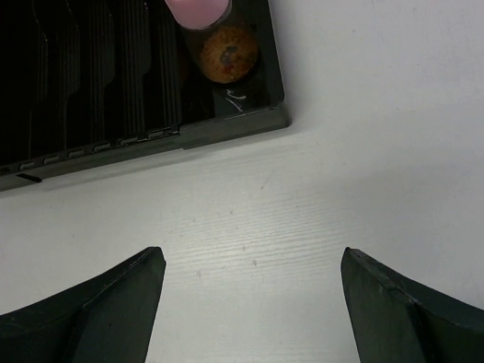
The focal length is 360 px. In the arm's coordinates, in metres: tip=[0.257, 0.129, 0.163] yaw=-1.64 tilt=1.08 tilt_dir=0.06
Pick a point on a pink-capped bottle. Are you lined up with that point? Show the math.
Pink-capped bottle: pixel (222, 44)
Where the gripper would land if lowered vertically: (300, 268)
Error right in the picture ≈ -0.055 m
Error up in the picture ≈ 0.192 m
Picture right, in the arm's axes = (cos(yaw), sin(yaw)) = (cos(-1.64), sin(-1.64)) = (-0.069, -0.998)
Picture up, in the arm's axes = (-sin(yaw), cos(yaw)) = (0.998, -0.069)
Move = error right × picture right + error up × picture up = -0.055 × (-0.069, -0.998) + 0.192 × (0.998, -0.069) = (0.195, 0.042) m
Goal = tip + move = (0.257, 0.129) + (0.195, 0.042) = (0.452, 0.171) m
Distance to move = √(0.195² + 0.042²) = 0.199 m
Lined up (within 0.02 m)? 0.199 ≥ 0.02, so no
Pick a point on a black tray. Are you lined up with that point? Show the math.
Black tray: pixel (81, 77)
Where the gripper would land if lowered vertically: (300, 268)
Error right in the picture ≈ -0.224 m
Error up in the picture ≈ 0.203 m
Picture right, in the arm's axes = (cos(yaw), sin(yaw)) = (cos(-1.64), sin(-1.64)) = (-0.069, -0.998)
Picture up, in the arm's axes = (-sin(yaw), cos(yaw)) = (0.998, -0.069)
Move = error right × picture right + error up × picture up = -0.224 × (-0.069, -0.998) + 0.203 × (0.998, -0.069) = (0.218, 0.210) m
Goal = tip + move = (0.257, 0.129) + (0.218, 0.210) = (0.475, 0.339) m
Distance to move = √(0.218² + 0.210²) = 0.303 m
Lined up (within 0.02 m)? 0.303 ≥ 0.02, so no
